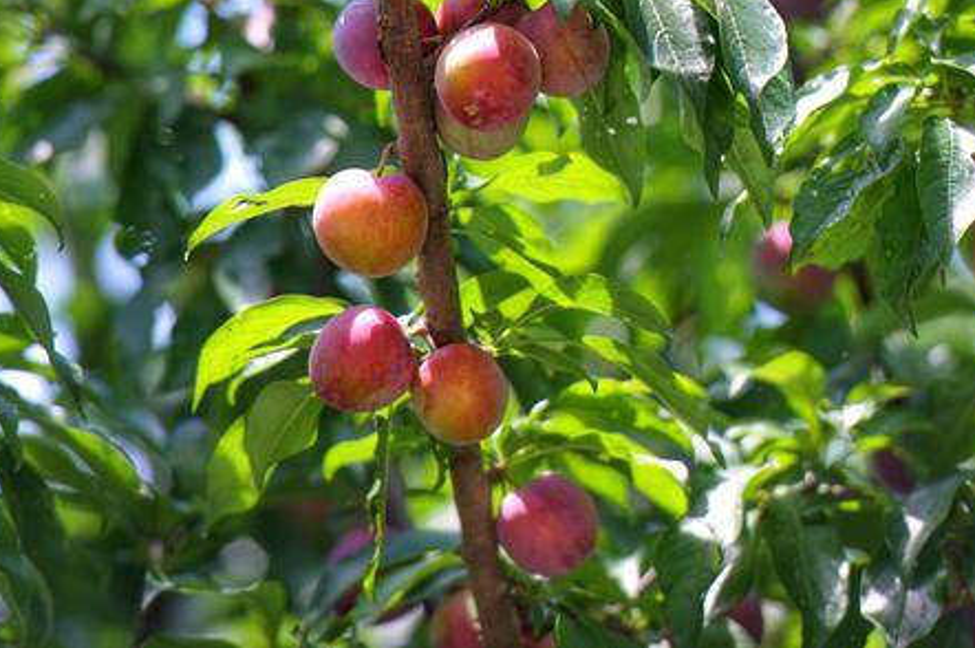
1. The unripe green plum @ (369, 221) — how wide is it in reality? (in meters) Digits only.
0.044
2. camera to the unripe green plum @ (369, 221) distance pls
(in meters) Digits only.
1.076
